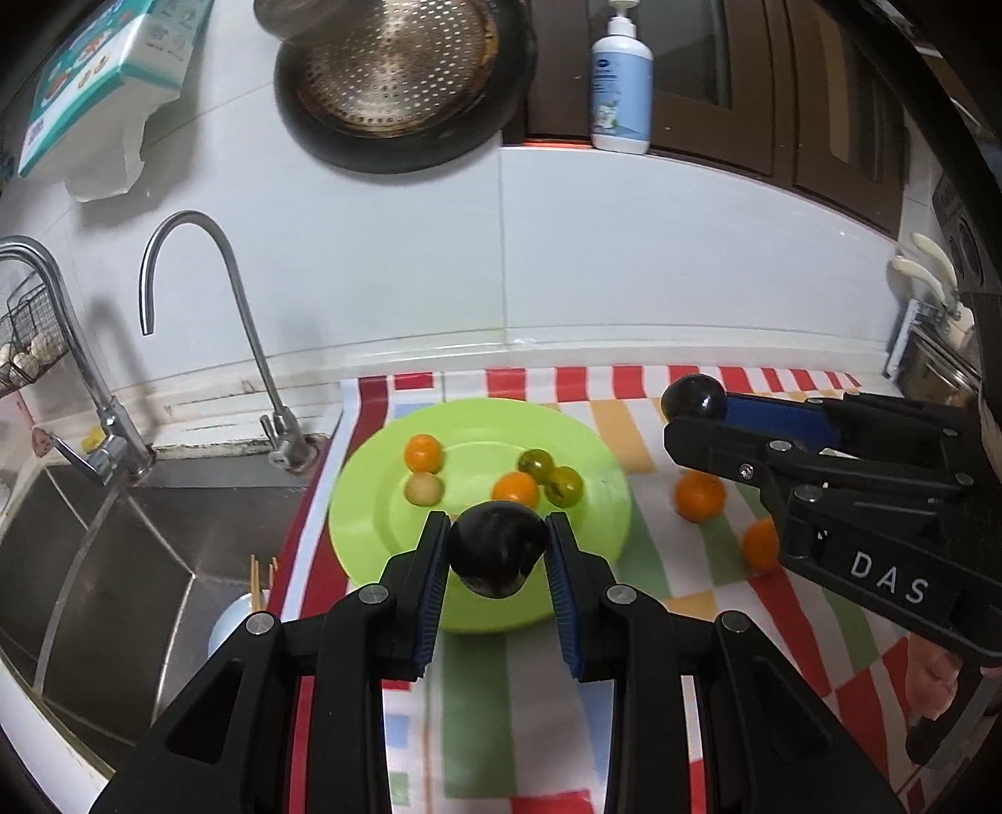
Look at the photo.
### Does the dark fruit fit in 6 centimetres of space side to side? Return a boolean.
True

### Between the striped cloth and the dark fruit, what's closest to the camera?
The dark fruit.

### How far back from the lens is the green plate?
About 26.4 centimetres.

